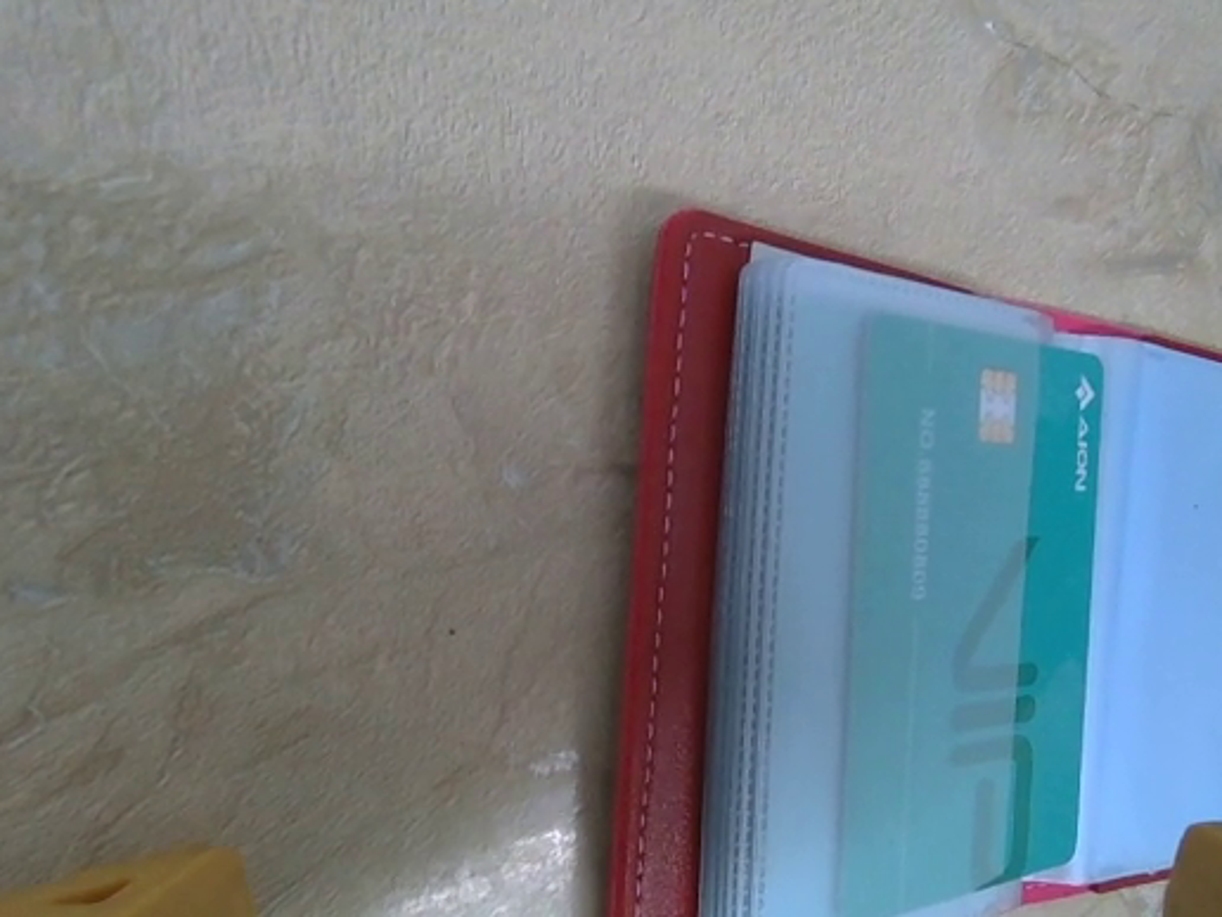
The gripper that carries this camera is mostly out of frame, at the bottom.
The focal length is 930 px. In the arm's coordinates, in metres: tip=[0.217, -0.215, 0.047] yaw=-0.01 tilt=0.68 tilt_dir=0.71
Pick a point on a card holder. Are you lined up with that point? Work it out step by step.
Card holder: pixel (666, 688)
Where the gripper would land if lowered vertically: (569, 789)
Error right in the picture ≈ 0.011 m
Error up in the picture ≈ 0.013 m
Picture right, in the arm's axes = (cos(yaw), sin(yaw)) = (cos(-0.01), sin(-0.01)) = (1.000, -0.010)
Picture up, in the arm's axes = (-sin(yaw), cos(yaw)) = (0.010, 1.000)
Move = error right × picture right + error up × picture up = 0.011 × (1.000, -0.010) + 0.013 × (0.010, 1.000) = (0.011, 0.013) m
New position = tip + move = (0.217, -0.215) + (0.011, 0.013) = (0.228, -0.202) m
Length of the move = √(0.011² + 0.013²) = 0.017 m
Lined up (within 0.02 m)? 0.017 < 0.02, so yes
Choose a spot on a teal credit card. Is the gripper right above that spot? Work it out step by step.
Teal credit card: pixel (974, 617)
Where the gripper would land if lowered vertically: (569, 789)
Error right in the picture ≈ 0.059 m
Error up in the picture ≈ 0.022 m
Picture right, in the arm's axes = (cos(yaw), sin(yaw)) = (cos(-0.01), sin(-0.01)) = (1.000, -0.010)
Picture up, in the arm's axes = (-sin(yaw), cos(yaw)) = (0.010, 1.000)
Move = error right × picture right + error up × picture up = 0.059 × (1.000, -0.010) + 0.022 × (0.010, 1.000) = (0.059, 0.021) m
New position = tip + move = (0.217, -0.215) + (0.059, 0.021) = (0.276, -0.194) m
Length of the move = √(0.059² + 0.021²) = 0.063 m
Lined up (within 0.02 m)? 0.063 ≥ 0.02, so no
